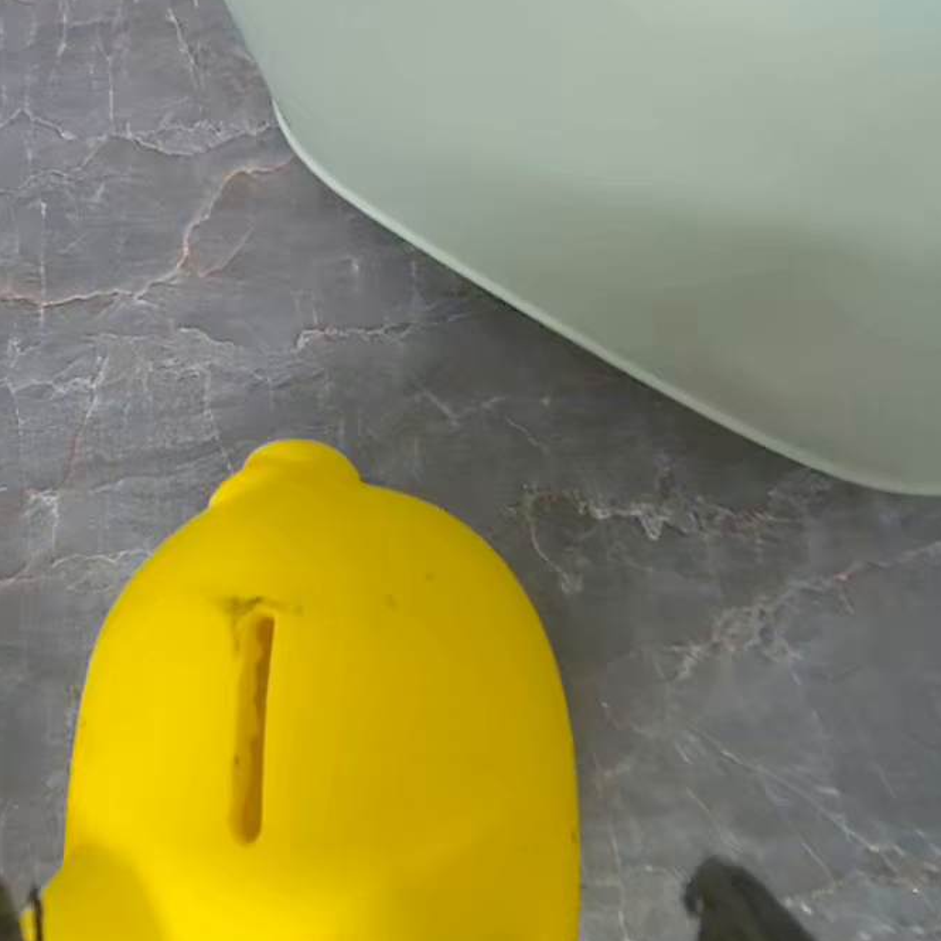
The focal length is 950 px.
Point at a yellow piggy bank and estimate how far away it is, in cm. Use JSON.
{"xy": [310, 906], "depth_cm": 13.9}
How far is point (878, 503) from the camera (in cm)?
23.1
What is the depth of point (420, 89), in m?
0.190
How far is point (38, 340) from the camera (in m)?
0.308
